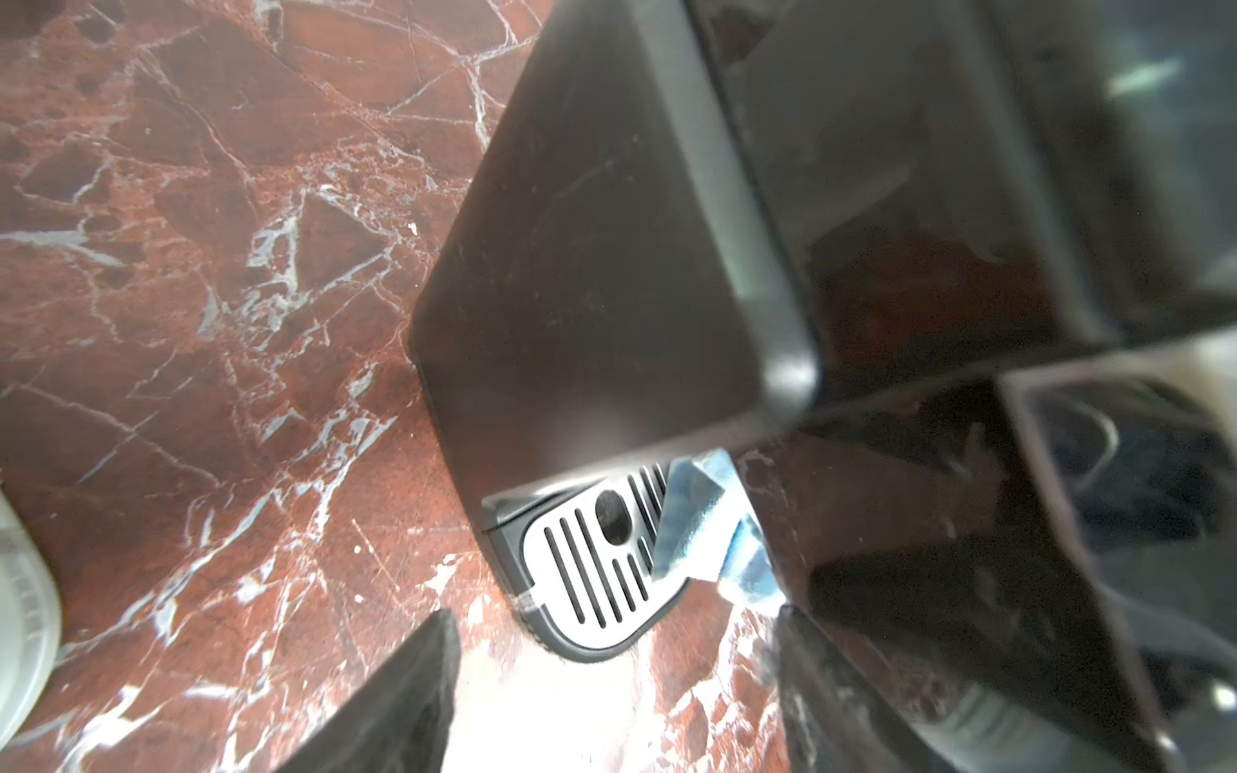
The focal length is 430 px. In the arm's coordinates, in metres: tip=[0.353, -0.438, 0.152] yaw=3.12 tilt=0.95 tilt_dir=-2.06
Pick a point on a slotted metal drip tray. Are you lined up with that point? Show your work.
Slotted metal drip tray: pixel (599, 594)
Spot straight below the gripper: (461, 586)
Gap right in the picture ≈ 0.061 m
Gap up in the picture ≈ -0.004 m
Picture right, in the arm's axes = (cos(yaw), sin(yaw)) = (cos(3.12), sin(3.12)) = (-1.000, 0.022)
Picture up, in the arm's axes = (-sin(yaw), cos(yaw)) = (-0.022, -1.000)
Move = gap right · picture right + gap up · picture up = 0.061 · (-1.000, 0.022) + (-0.004) · (-0.022, -1.000) = (-0.061, 0.005) m
Target = tip + move = (0.353, -0.438) + (-0.061, 0.005) = (0.292, -0.433) m
Length of the move = √((-0.061)² + 0.005²) = 0.061 m
Lined up (within 0.02 m)? 0.061 ≥ 0.02, so no
